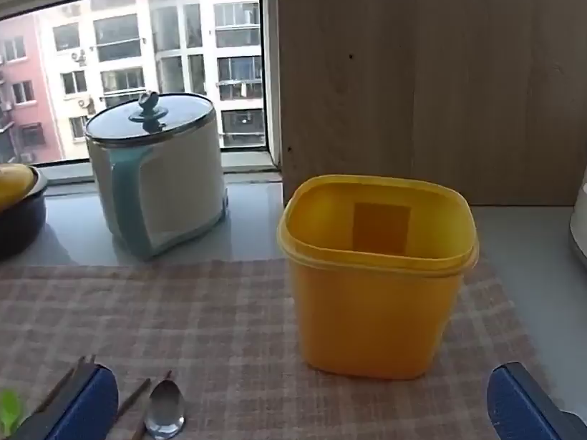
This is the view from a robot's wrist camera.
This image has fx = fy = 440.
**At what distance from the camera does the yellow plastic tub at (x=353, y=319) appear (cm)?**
32.2 cm

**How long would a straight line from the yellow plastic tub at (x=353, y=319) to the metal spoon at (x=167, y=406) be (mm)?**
172 mm

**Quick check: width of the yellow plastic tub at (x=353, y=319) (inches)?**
4.7 in

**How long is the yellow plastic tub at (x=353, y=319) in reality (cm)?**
17.1 cm

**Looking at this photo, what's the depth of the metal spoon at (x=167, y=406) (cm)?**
33.7 cm

